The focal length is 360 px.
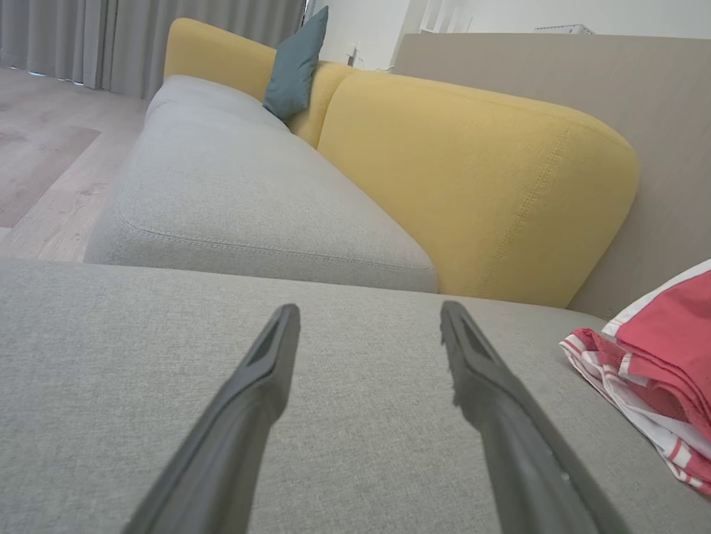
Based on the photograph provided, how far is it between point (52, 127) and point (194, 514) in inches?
89.66

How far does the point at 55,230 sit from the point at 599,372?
4.061 feet

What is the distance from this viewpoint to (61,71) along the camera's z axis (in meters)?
2.768

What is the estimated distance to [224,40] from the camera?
234.0cm

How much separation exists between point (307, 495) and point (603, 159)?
2.292ft

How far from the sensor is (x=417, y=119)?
91.2cm

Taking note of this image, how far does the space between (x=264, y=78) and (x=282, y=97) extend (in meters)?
0.847

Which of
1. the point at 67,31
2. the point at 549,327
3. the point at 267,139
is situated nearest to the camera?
the point at 549,327

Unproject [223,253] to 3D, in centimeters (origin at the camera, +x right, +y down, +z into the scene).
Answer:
(-17.8, -1.8, 49.6)

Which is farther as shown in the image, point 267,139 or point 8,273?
point 267,139

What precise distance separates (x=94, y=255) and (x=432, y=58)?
1415mm

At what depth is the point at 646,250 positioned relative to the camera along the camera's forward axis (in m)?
0.685

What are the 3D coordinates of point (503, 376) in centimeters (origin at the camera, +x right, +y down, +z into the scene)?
(3.1, 2.3, 7.5)

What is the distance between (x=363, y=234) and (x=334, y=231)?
0.058 metres

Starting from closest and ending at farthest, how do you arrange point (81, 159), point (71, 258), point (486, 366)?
1. point (486, 366)
2. point (71, 258)
3. point (81, 159)

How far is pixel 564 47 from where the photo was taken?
912 mm

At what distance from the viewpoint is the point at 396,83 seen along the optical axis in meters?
1.099

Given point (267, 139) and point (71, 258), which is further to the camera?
point (267, 139)

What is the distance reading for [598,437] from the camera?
0.915 feet

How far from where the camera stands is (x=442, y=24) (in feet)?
5.443

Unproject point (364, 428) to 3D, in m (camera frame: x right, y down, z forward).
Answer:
(0.006, 0.099, 0.219)

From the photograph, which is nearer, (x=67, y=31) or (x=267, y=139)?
(x=267, y=139)

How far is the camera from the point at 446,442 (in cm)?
22.7
